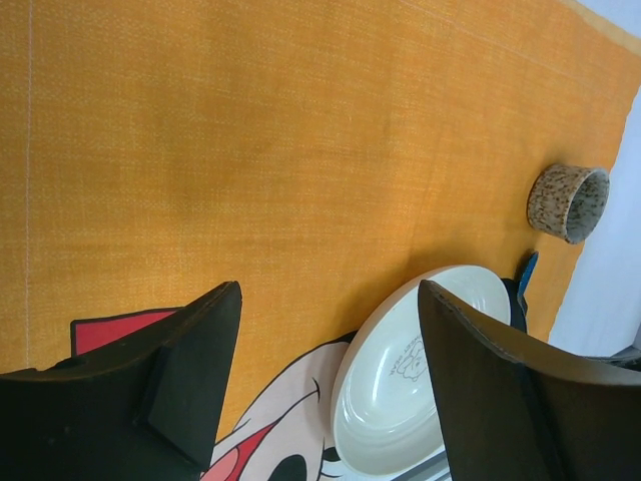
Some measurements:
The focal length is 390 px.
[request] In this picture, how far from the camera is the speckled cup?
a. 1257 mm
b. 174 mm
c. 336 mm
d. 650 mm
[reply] c
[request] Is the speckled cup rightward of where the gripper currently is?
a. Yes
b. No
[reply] a
